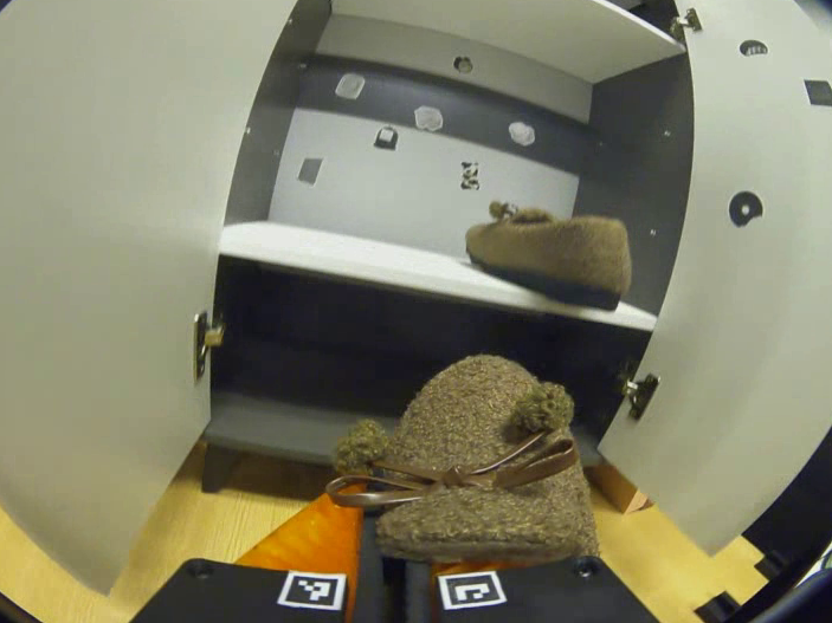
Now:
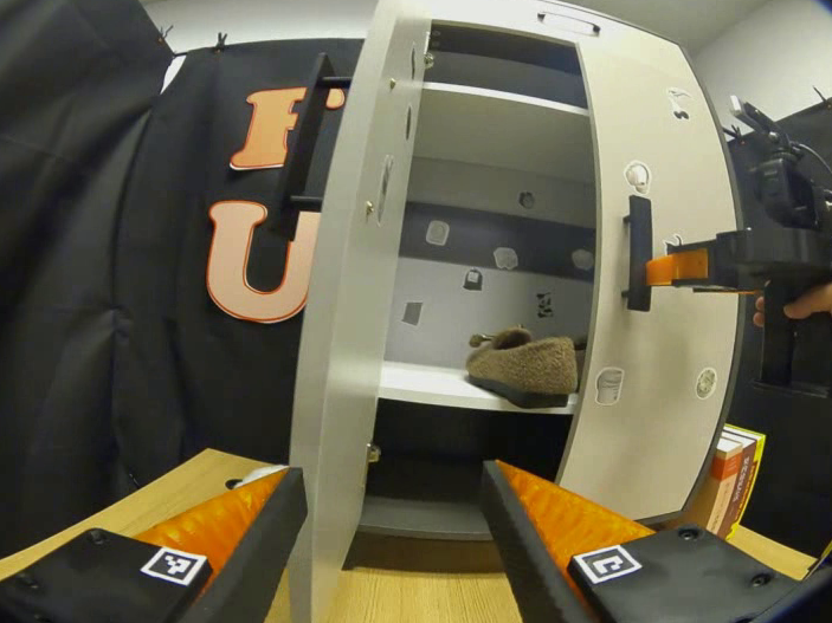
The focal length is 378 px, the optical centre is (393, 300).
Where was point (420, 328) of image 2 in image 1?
[318, 188]
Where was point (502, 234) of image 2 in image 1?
[431, 96]
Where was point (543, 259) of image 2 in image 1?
[478, 127]
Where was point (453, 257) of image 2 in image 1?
[365, 111]
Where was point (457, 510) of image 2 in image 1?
[339, 407]
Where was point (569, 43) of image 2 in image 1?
out of view
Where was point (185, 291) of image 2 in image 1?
hidden
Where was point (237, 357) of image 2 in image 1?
hidden
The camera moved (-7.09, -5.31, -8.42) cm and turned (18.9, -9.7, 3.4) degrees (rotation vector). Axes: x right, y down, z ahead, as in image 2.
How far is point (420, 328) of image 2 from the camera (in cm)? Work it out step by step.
Match in image 1: (318, 188)
Lens distortion: too large to triangulate
Estimated depth: about 70.7 cm
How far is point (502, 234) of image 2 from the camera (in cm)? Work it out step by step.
Match in image 1: (431, 96)
Lens distortion: too large to triangulate
Estimated depth: about 69.2 cm
